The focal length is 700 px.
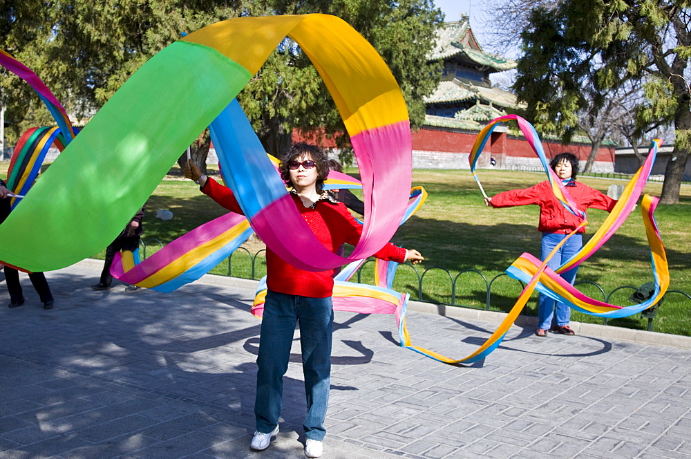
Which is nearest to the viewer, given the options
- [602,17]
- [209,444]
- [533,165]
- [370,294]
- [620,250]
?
[209,444]

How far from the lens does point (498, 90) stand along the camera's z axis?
60.9m

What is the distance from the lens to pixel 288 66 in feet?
43.1

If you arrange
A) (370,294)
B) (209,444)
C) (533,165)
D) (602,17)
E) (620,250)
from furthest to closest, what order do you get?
(533,165) → (620,250) → (602,17) → (370,294) → (209,444)

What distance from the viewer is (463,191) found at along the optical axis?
30469 mm

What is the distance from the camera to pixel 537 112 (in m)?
12.4

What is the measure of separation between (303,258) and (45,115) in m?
24.8

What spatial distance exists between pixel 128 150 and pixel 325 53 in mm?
1466

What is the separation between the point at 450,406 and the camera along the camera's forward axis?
17.5 ft

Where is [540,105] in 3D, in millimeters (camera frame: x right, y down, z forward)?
(3468, -2211, 12477)

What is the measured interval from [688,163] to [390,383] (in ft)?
183

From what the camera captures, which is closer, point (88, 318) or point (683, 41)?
point (88, 318)

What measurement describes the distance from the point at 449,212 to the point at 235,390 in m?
17.2

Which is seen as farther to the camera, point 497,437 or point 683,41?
point 683,41

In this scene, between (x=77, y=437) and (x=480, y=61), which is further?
(x=480, y=61)

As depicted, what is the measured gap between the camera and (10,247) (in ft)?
8.37

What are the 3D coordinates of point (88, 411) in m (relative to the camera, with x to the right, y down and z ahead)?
(-1.84, 1.30, 5.00)

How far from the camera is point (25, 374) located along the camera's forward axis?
231 inches

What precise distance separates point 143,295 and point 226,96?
699 cm

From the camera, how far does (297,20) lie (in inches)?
136

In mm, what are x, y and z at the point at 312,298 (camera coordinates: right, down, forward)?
(-198, 419, 4223)

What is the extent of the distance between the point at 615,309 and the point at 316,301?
366 centimetres

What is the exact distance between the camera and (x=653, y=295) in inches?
277
